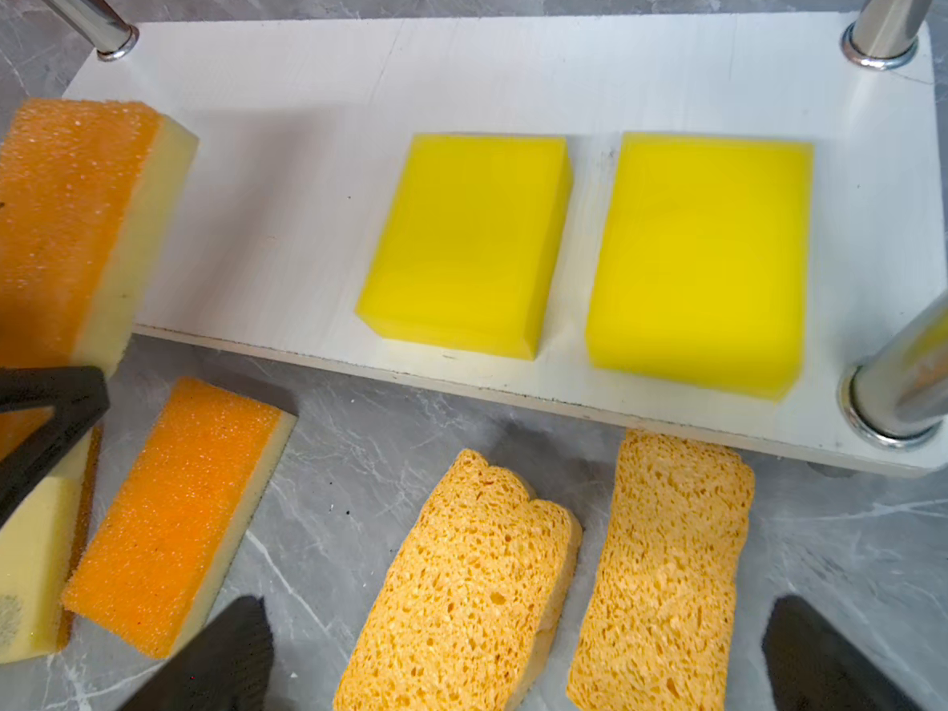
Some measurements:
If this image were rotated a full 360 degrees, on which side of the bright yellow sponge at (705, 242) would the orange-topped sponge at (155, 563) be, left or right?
Left
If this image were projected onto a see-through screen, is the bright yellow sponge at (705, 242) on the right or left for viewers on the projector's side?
Right
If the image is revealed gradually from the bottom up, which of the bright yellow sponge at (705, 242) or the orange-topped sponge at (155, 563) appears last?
The bright yellow sponge
